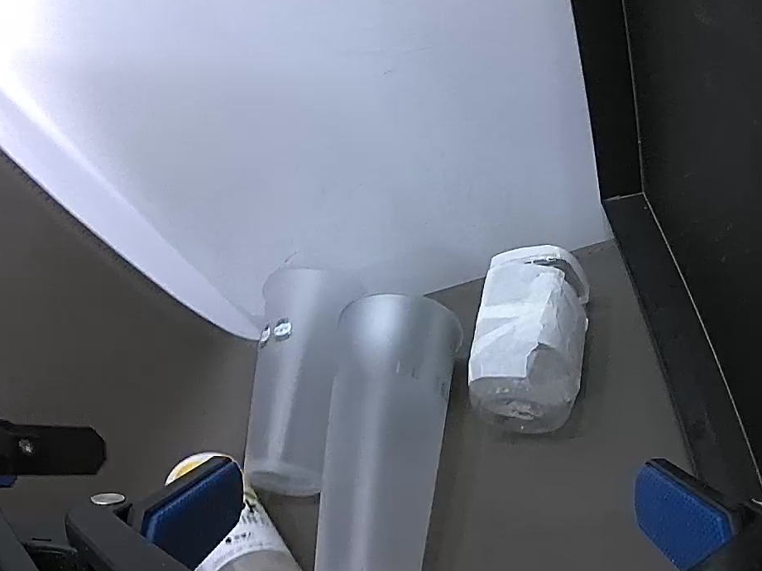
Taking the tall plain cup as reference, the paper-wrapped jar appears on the right side in the photo.
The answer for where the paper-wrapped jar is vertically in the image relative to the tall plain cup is up.
